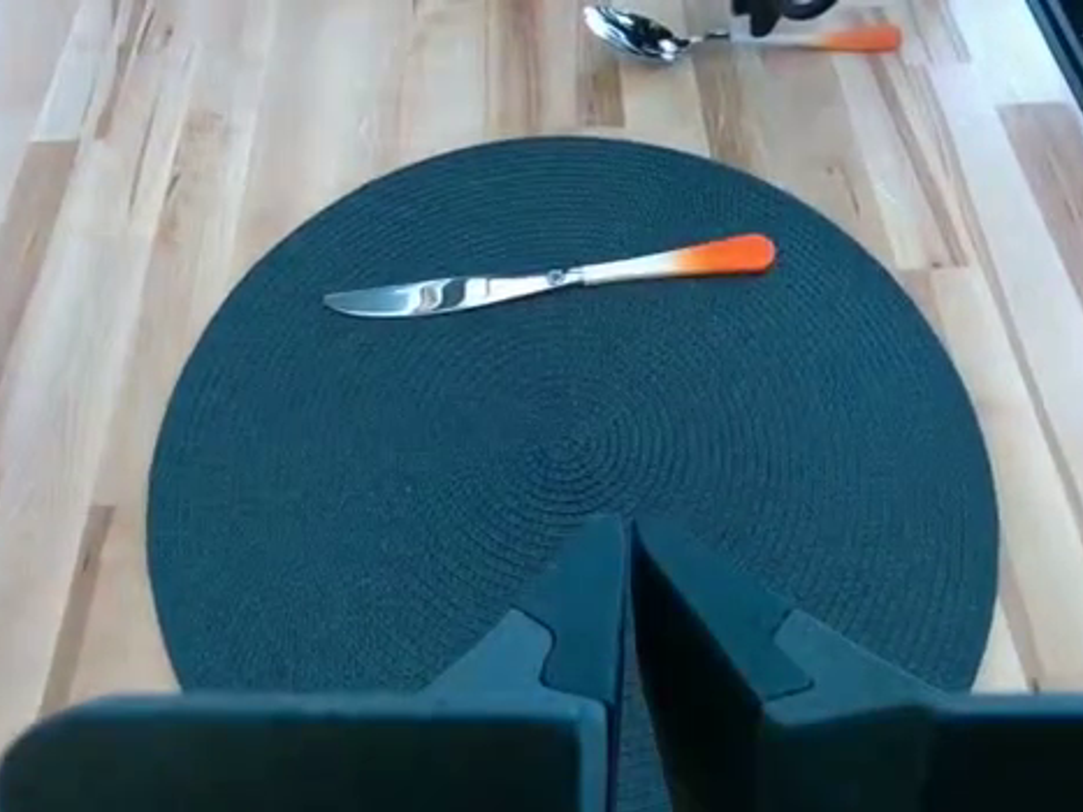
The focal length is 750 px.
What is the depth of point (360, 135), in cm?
43.9
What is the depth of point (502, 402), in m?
0.36
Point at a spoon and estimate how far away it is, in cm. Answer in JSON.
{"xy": [636, 38], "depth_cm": 46.1}
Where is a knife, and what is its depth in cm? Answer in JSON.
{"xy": [733, 256], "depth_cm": 39.2}
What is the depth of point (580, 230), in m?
0.40
